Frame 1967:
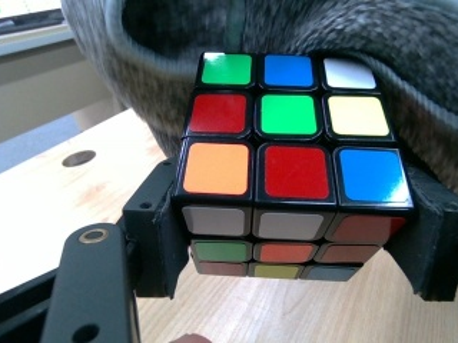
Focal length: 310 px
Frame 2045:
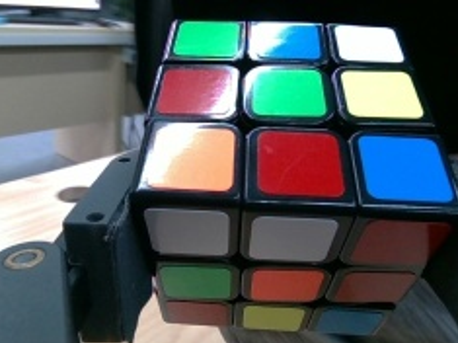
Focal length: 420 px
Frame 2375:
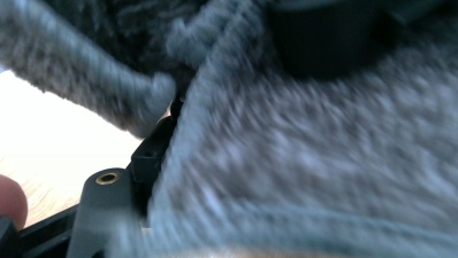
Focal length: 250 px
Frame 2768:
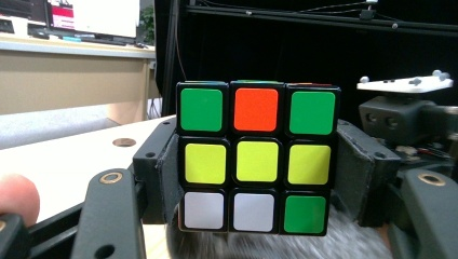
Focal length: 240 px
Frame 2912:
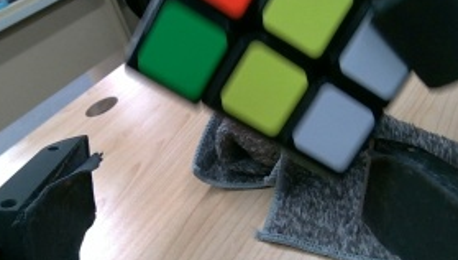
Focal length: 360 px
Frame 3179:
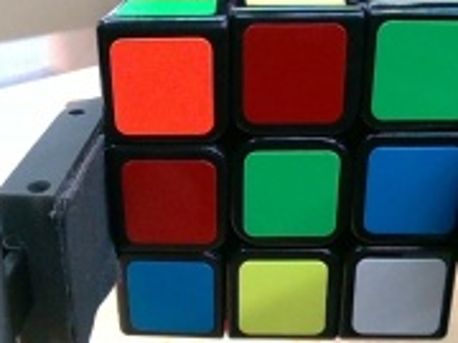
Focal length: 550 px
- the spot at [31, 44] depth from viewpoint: 179.0 centimeters
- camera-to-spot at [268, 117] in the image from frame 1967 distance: 8.7 centimeters
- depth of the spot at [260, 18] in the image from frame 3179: 8.0 centimeters
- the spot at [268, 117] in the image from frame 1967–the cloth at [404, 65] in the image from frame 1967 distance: 5.7 centimeters
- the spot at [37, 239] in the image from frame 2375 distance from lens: 7.3 centimeters
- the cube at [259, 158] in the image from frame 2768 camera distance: 9.3 centimeters
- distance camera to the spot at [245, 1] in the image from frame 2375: 7.2 centimeters
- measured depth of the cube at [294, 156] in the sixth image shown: 8.8 centimeters
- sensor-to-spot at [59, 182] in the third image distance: 23.3 centimeters
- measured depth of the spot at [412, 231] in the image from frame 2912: 9.8 centimeters
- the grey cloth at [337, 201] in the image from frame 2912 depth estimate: 22.7 centimeters
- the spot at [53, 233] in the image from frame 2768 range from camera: 6.5 centimeters
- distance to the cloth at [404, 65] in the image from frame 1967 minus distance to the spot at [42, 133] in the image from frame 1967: -185.9 centimeters
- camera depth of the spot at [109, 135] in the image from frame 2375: 26.4 centimeters
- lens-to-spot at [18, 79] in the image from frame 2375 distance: 37.7 centimeters
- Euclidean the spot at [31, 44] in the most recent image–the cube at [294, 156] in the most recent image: 187.4 centimeters
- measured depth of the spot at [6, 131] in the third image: 29.8 centimeters
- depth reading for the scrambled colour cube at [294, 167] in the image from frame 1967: 7.9 centimeters
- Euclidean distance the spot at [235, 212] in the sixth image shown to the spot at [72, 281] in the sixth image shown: 2.8 centimeters
